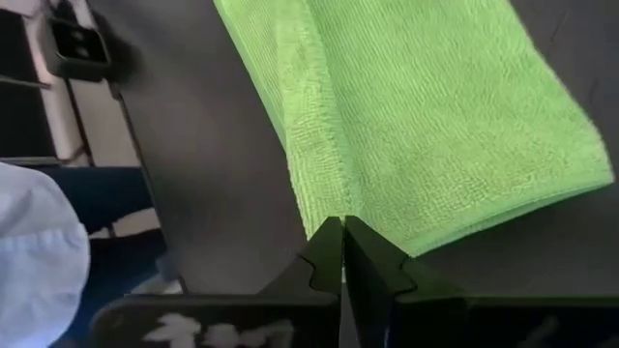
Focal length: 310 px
How much farther into the scene does pixel x=424, y=117 lie than pixel x=161, y=296? Measure in cm. Answer: 12.8cm.
Please give distance of pixel x=459, y=104 from pixel x=424, y=117. Measure in cm. Answer: 1.8cm.
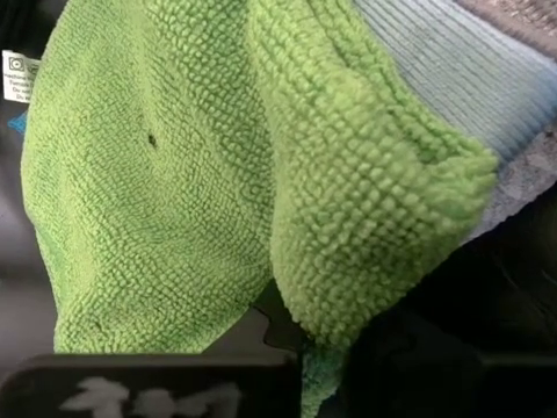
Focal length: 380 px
How much farther into the scene does pixel x=99, y=265 lie than pixel x=471, y=66? Measure in cm. Answer: 4.6cm.
Please give distance of pixel x=463, y=21 from pixel x=283, y=287. Measure in cm. Answer: 6.9cm.
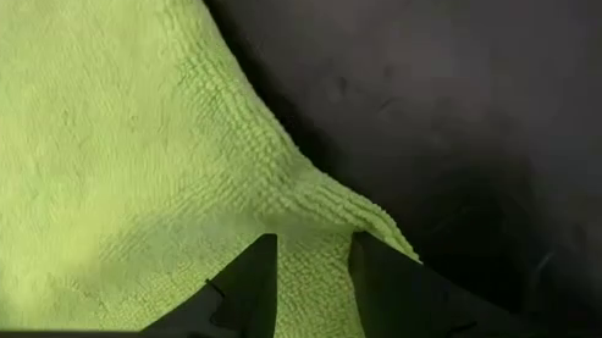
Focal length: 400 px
How much farther into the scene does pixel x=186, y=192 lie than pixel x=579, y=93? Measure in cm. Answer: 2.7cm.
Please give distance of pixel x=186, y=192 from pixel x=17, y=304. Measure in cm. Answer: 9.0cm.
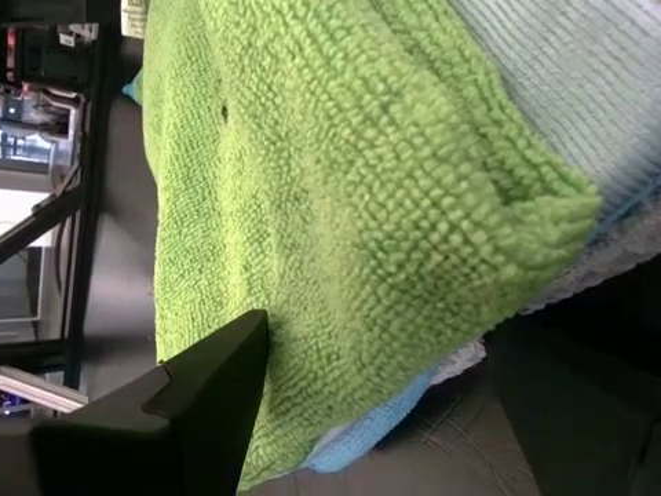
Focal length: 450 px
Please give distance of pixel x=445, y=223 from pixel x=558, y=36. Measure in cm. Answer: 3.6cm.
